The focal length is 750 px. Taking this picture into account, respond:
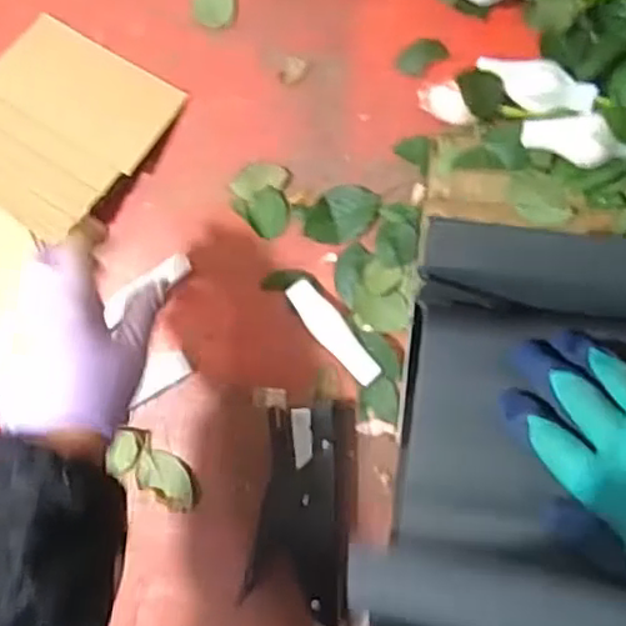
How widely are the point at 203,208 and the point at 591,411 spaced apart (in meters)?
0.314

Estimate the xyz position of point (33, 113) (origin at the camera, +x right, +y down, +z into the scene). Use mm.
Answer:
(-203, -145, 543)

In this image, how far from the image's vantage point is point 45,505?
0.345 m

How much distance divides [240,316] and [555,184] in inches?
9.43

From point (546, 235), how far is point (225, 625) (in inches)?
14.02

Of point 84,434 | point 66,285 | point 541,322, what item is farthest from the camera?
point 541,322

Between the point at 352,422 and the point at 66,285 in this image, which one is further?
the point at 352,422

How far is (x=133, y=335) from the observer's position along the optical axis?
41.6cm

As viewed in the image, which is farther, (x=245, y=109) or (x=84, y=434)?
(x=245, y=109)

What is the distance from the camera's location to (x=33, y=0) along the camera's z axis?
59.0 centimetres

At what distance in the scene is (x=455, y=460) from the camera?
46.3cm

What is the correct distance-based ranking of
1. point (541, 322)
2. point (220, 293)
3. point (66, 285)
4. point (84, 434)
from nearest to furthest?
1. point (84, 434)
2. point (66, 285)
3. point (541, 322)
4. point (220, 293)

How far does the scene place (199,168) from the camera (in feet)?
1.856

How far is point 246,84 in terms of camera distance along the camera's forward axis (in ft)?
1.854

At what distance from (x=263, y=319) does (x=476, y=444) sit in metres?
0.180

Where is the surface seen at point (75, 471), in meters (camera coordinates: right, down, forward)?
(-0.113, 0.075, 0.356)

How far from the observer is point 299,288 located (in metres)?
0.528

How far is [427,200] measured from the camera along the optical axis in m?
0.532

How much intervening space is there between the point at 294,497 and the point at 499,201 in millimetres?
250

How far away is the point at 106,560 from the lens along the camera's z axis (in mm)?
383

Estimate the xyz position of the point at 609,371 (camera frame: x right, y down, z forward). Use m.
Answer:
(0.158, 0.031, 0.398)

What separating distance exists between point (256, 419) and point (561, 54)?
0.333 m

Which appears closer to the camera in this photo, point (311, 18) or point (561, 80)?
point (561, 80)
